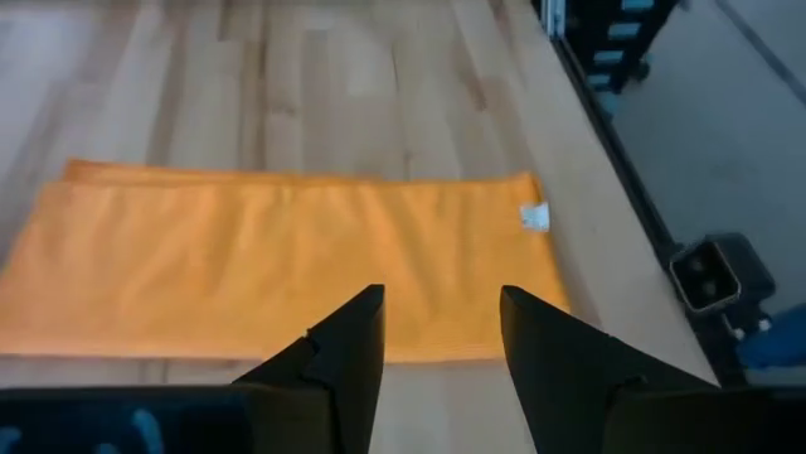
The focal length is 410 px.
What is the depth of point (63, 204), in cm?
31.4
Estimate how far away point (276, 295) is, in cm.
28.6
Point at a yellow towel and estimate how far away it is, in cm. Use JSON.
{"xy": [169, 265], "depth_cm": 29.4}
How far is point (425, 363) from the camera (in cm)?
27.0
